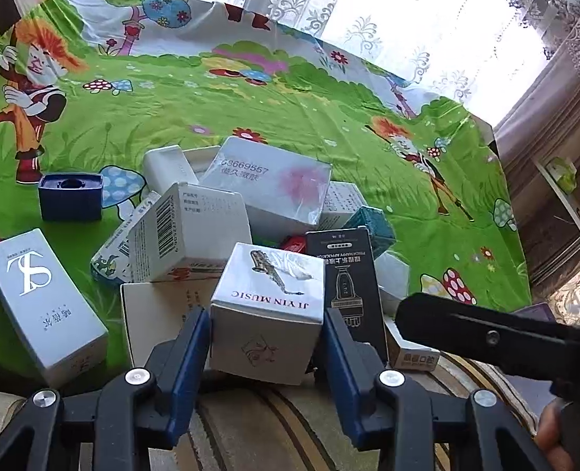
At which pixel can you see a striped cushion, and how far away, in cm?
[268, 445], 12.2 cm

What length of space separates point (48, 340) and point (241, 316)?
10.2 cm

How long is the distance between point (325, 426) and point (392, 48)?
0.862 metres

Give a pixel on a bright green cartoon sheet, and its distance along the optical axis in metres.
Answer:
(216,112), 0.370 metres

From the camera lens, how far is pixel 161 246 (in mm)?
147

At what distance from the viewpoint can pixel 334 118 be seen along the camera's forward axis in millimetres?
502

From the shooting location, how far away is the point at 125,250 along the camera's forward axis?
0.186m

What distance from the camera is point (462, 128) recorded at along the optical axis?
0.596 meters

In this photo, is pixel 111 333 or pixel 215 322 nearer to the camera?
pixel 215 322

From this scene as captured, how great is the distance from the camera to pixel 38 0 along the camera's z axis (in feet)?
0.805

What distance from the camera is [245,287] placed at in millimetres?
115

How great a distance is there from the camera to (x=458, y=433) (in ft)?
0.214

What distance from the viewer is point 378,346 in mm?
159

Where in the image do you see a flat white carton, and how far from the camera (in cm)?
[156,319], 14.4 cm

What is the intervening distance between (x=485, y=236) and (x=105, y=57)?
2.178 ft

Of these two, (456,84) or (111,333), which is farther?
(456,84)

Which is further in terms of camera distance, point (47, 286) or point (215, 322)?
point (47, 286)

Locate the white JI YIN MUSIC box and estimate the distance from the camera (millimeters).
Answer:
(268, 314), 108 millimeters

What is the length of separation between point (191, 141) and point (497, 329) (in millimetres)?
309

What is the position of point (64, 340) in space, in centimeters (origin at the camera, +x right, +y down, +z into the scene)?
(-10.9, 5.2, 12.5)

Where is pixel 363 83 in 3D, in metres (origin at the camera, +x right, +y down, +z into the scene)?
(0.168, -0.335, 0.659)
